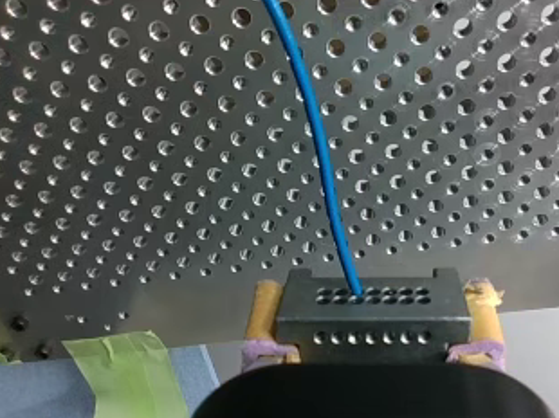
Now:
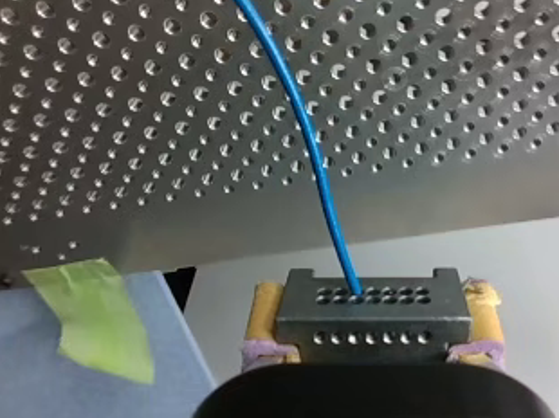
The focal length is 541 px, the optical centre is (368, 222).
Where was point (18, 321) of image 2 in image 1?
[47, 392]
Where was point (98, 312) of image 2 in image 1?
[138, 386]
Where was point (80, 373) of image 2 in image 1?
out of view
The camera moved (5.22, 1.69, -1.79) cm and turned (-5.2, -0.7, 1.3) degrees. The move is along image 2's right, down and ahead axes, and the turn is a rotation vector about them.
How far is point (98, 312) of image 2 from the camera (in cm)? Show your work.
In image 1: (138, 386)
Lens distortion: small
Corrected for the turn = (138, 386) rotated by (5.2, 0.7, -1.3) degrees = (154, 338)
Disparity in x = 154 − 98 = 56 px
Pixels from centre = 154 − 368 = -214 px
Depth = (focal length × move right − pixels from centre × move ahead) ÷ disparity = (541 × 5.22 − (-214) × (-1.79)) ÷ 56 = (2824.02 − 383.06) ÷ 56 = 2440.96 ÷ 56 = 43.6 cm
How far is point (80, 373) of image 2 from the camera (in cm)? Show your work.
In image 1: out of view, so can't triangulate
Estimated depth ≈ 51.6 cm
